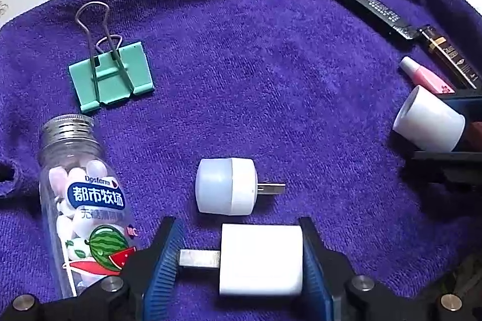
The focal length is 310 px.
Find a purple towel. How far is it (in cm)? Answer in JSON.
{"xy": [267, 49], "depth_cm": 17.3}
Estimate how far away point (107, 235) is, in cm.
9.8
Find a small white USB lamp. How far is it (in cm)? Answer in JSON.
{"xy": [224, 187], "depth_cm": 11.3}
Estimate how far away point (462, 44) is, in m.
0.19
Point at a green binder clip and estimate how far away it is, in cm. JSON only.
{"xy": [112, 79], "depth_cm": 14.7}
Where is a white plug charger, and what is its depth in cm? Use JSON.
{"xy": [260, 259], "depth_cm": 9.6}
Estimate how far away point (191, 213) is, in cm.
13.0
